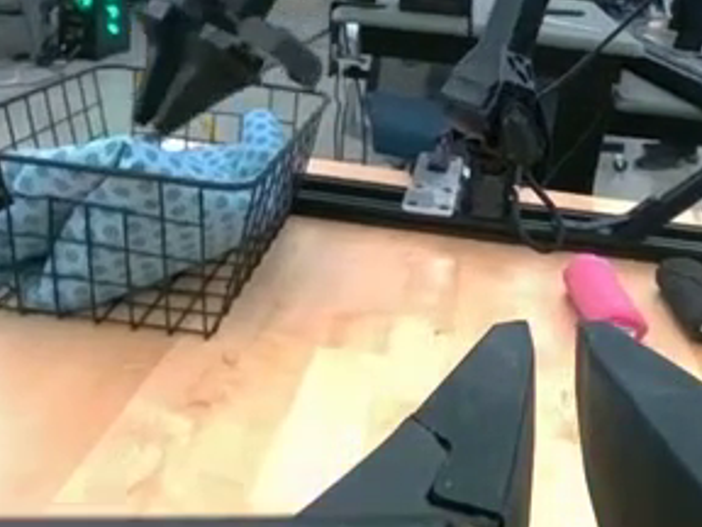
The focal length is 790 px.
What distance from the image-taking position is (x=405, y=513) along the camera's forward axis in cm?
6.0

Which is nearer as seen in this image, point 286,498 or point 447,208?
point 286,498

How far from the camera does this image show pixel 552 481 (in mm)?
452

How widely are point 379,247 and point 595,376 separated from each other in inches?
25.38

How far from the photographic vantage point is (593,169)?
43.72 inches

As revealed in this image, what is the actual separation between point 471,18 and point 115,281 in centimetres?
75.8

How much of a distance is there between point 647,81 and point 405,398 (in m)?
0.865

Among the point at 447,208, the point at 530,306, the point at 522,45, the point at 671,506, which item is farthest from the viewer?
the point at 447,208

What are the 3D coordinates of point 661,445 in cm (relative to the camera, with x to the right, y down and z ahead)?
(2.8, 1.7, 6.9)

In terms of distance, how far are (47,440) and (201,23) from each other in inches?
10.62

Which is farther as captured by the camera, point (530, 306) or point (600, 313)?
point (530, 306)

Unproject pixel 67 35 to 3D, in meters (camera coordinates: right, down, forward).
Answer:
(-1.548, -1.276, 4.613)

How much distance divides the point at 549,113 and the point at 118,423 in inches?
28.20

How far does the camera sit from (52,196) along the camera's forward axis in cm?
53.6

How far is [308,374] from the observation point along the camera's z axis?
21.36 inches

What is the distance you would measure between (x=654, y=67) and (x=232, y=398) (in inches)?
36.58

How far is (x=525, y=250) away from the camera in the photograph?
748 mm

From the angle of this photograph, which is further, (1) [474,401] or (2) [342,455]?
(2) [342,455]

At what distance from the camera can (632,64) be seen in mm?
1170

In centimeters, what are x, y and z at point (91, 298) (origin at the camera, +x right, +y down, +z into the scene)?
(-17.1, 2.2, 57.1)

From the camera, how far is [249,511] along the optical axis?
428 mm

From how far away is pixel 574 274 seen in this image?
0.642 meters

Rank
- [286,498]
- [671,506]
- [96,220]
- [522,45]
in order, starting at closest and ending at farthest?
1. [671,506]
2. [286,498]
3. [96,220]
4. [522,45]
